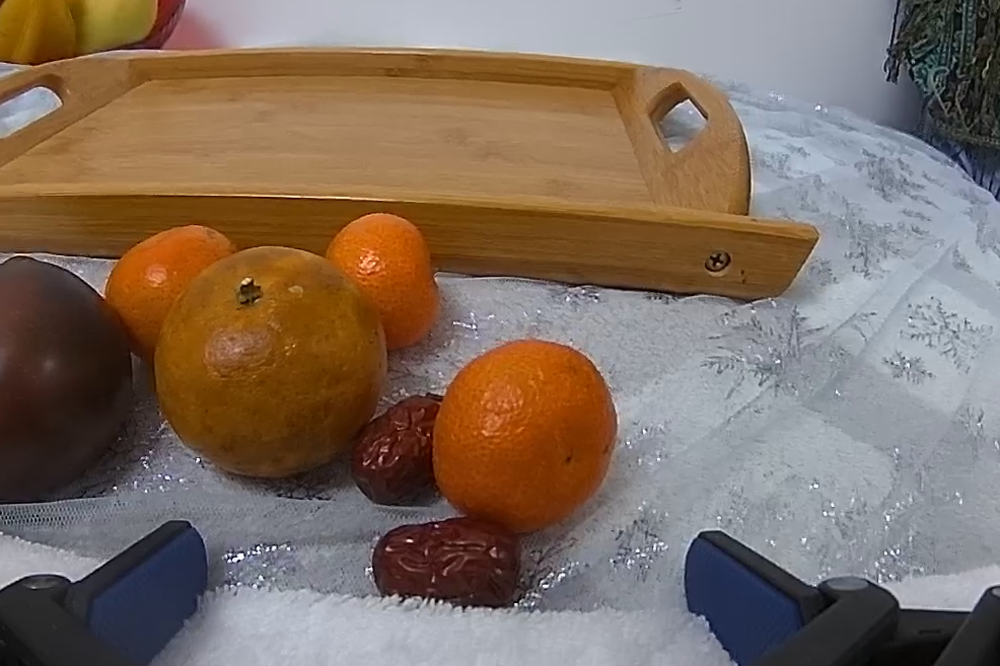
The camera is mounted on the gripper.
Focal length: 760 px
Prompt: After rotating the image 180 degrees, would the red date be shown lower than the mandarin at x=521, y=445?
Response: no

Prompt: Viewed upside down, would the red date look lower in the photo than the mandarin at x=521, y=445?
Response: no

